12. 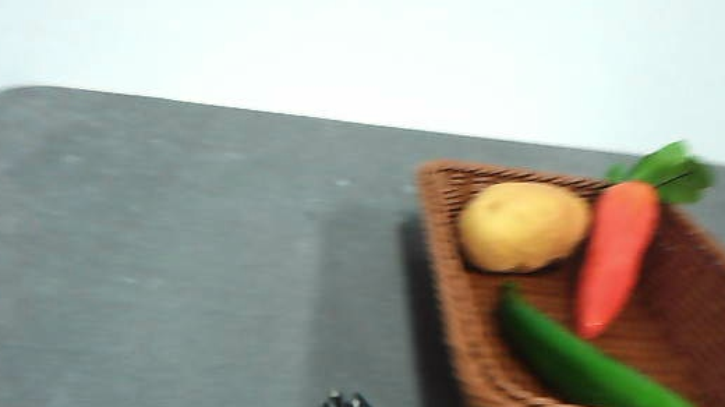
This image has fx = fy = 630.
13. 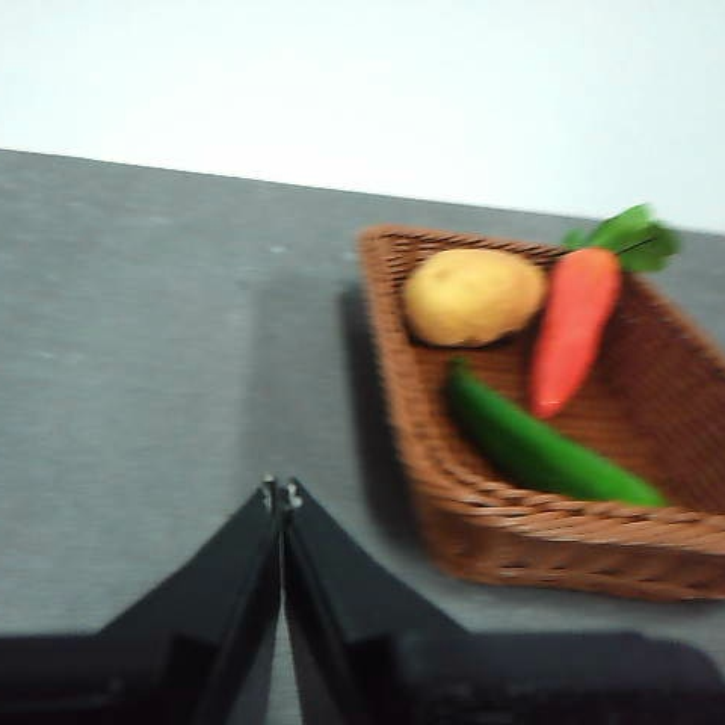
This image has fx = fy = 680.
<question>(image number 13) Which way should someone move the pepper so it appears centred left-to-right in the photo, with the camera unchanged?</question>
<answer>Left</answer>
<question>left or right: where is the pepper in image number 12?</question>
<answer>Right</answer>
